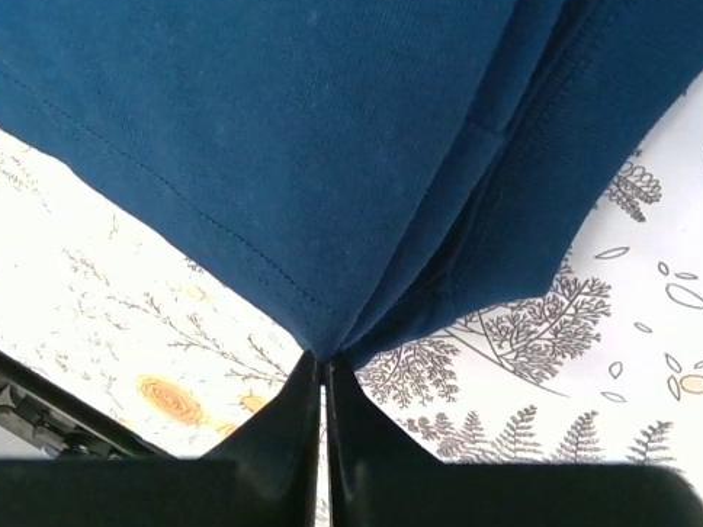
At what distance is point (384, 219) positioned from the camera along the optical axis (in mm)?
132

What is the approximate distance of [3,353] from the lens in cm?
31.0

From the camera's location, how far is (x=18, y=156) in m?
0.186

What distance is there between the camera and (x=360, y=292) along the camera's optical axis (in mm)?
139

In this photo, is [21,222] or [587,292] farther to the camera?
[21,222]

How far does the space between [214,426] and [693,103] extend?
238 millimetres

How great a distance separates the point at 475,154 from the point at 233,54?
56 mm

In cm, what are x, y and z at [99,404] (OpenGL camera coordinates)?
(-14.0, -7.8, -30.7)

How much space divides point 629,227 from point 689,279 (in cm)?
2.0

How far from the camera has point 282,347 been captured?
20.9 cm

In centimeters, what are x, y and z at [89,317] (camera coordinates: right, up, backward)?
(-11.5, -2.3, -24.4)

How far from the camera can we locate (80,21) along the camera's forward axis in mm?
133

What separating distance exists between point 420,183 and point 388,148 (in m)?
0.010

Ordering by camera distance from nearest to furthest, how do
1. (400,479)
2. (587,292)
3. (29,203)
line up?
(400,479), (587,292), (29,203)

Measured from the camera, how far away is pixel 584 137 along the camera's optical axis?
0.376 ft

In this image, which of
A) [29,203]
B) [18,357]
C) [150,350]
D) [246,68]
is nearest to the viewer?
[246,68]

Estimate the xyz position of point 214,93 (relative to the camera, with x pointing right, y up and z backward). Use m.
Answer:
(-0.032, 0.039, -0.132)

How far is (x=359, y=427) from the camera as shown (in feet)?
0.299

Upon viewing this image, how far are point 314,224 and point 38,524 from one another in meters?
0.113

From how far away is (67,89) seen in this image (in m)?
0.148

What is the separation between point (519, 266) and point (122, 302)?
15.9 centimetres

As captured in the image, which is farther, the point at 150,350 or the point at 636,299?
the point at 150,350
